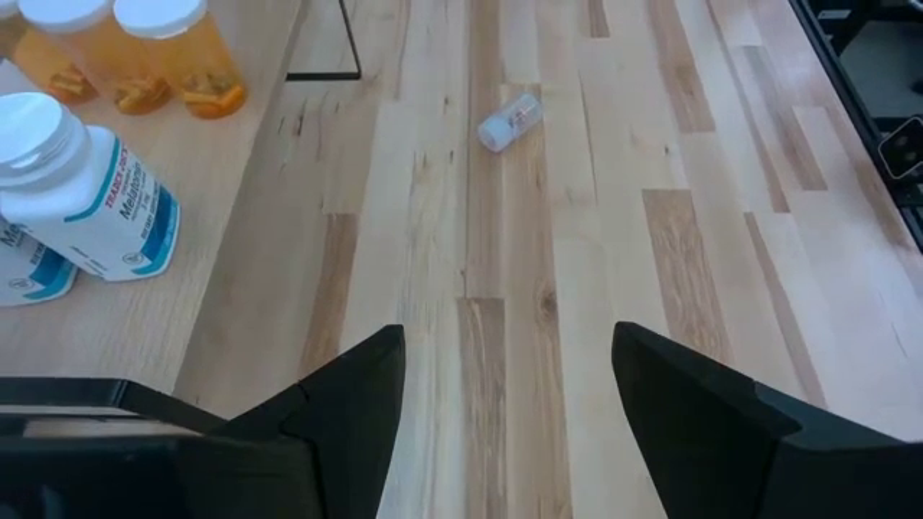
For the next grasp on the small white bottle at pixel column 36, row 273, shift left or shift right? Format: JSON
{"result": "left"}
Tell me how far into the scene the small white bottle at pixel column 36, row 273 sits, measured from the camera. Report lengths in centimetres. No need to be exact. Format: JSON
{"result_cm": 22}
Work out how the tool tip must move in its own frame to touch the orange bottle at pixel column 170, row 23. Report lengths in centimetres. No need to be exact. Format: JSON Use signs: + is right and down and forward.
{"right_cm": -16, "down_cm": -9, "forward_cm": 17}
